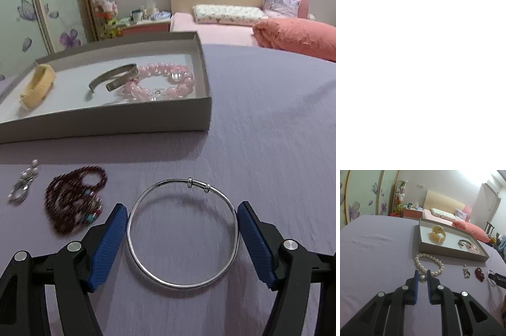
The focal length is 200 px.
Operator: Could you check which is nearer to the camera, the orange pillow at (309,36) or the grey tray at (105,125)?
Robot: the grey tray
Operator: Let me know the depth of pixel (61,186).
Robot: ~147 mm
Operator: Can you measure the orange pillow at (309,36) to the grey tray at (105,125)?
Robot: ~1120 mm
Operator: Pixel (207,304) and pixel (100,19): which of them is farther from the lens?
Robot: pixel (100,19)
